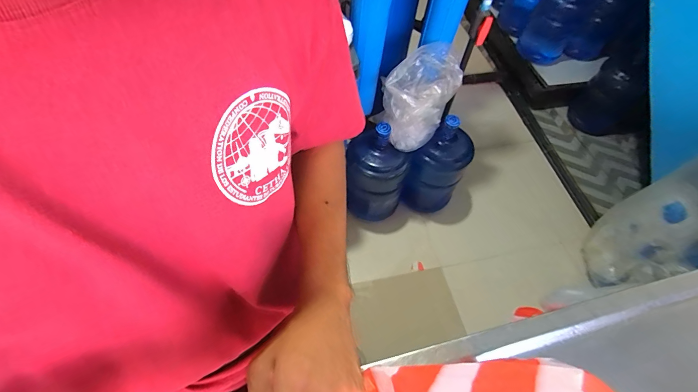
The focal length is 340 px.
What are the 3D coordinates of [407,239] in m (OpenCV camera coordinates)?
(0.257, 0.193, 1.474)

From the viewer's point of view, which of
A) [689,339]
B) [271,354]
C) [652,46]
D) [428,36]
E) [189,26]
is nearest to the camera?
[189,26]

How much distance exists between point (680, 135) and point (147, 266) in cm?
157.3

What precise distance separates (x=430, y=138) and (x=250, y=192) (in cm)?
109.5

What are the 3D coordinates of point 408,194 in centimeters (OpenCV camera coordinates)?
(25.5, -0.5, 143.8)

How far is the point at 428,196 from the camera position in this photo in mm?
1407

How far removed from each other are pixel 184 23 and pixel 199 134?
5.6 centimetres

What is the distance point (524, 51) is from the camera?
183.2cm

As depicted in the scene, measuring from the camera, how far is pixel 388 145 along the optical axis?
1.246m

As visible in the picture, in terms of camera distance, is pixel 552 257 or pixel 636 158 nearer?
pixel 552 257

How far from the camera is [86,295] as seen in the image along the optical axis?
0.616 feet

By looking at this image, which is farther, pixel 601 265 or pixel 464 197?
pixel 464 197

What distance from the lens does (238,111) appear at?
0.204 meters

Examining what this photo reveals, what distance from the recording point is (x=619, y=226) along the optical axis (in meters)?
1.277

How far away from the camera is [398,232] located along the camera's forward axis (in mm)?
1502

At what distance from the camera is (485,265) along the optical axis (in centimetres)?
144.3

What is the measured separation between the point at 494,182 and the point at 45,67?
171.9 cm

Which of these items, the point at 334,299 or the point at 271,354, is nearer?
the point at 271,354

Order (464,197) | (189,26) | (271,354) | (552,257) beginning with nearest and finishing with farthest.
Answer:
(189,26) < (271,354) < (552,257) < (464,197)

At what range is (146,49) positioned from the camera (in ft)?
0.494

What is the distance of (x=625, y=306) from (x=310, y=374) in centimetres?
49.1

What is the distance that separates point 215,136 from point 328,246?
0.557 feet

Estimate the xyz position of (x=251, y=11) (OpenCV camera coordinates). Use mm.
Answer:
(-55, -104, 190)
